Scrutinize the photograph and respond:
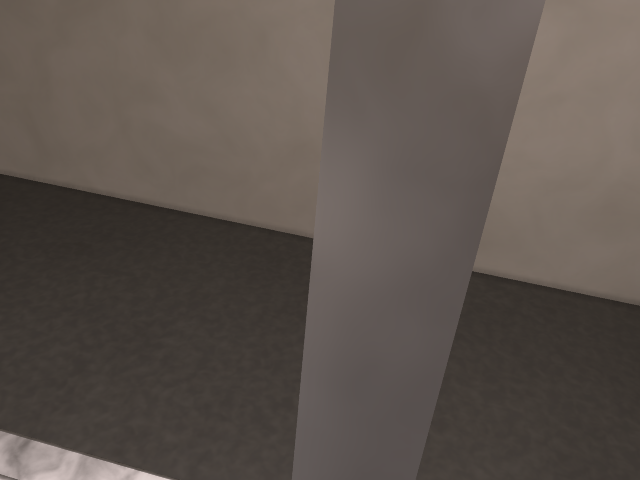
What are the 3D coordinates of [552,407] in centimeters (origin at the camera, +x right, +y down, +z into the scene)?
(91.4, 65.8, 233.5)

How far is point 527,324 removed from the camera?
9.041ft

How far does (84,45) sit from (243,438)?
2099mm

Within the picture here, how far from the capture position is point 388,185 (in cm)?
34.6

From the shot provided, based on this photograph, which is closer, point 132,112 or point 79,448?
point 79,448

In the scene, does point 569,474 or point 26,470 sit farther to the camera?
point 569,474

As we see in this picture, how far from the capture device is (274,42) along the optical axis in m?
2.727

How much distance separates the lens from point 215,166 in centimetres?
314.8

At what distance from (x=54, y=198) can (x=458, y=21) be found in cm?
344.7

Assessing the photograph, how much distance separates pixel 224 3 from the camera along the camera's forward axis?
105.98 inches

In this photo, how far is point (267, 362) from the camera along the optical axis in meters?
2.414

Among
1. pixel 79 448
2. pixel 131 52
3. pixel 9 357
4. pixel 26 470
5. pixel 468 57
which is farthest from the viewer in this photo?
pixel 131 52

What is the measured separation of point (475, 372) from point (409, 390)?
2.166 m

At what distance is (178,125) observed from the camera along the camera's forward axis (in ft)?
10.091

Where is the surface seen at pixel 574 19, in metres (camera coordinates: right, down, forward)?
(1.019, -0.883, 2.377)

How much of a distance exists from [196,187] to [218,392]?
1345 millimetres

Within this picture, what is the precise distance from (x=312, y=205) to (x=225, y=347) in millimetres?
975

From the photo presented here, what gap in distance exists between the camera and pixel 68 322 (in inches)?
99.05

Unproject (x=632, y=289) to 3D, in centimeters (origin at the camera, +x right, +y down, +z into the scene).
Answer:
(153.5, 24.3, 291.7)

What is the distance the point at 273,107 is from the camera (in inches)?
113.90

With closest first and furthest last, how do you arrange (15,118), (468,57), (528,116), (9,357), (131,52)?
1. (468,57)
2. (9,357)
3. (528,116)
4. (131,52)
5. (15,118)

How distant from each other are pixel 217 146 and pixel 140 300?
35.59 inches

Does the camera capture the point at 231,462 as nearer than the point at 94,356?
Yes
